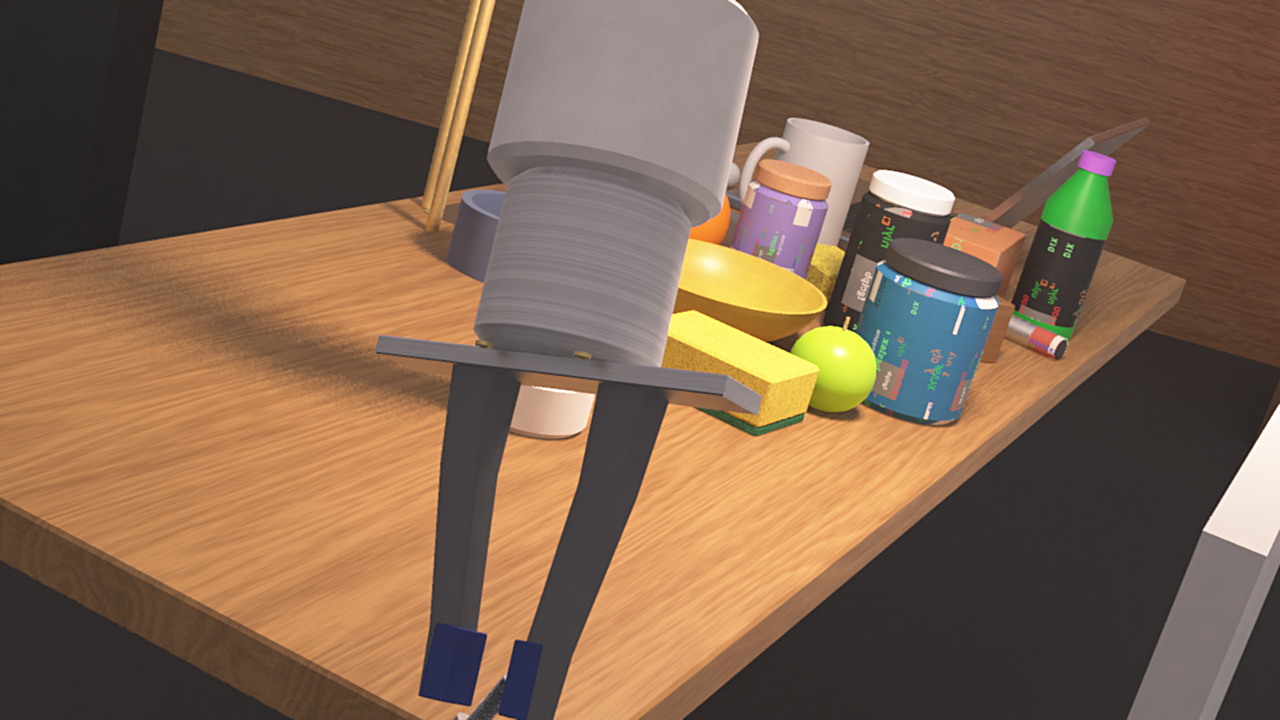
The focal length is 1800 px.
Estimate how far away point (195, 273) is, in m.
1.143
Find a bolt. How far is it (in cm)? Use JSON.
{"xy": [487, 704], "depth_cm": 51.0}
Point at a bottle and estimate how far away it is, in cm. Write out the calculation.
Position in the image: (1066, 248)
Edge pixels: (1038, 325), (1100, 154)
Size in the image = sqrt((1100 - 1038)**2 + (325 - 154)**2) = 182 px
Real size ~ 15.7 cm
Distance from the camera = focal length * real size / size in the image = 1800 * 15.7 / 182 = 155.3 cm
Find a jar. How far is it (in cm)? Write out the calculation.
Position in the image: (783, 215)
Edge pixels: (768, 261), (798, 165)
Size in the image = sqrt((798 - 768)**2 + (261 - 165)**2) = 101 px
Real size ~ 8.1 cm
Distance from the camera = focal length * real size / size in the image = 1800 * 8.1 / 101 = 144.4 cm
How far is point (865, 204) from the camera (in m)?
1.378
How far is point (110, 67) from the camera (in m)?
2.494
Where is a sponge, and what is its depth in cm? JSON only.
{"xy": [746, 365], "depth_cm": 113.9}
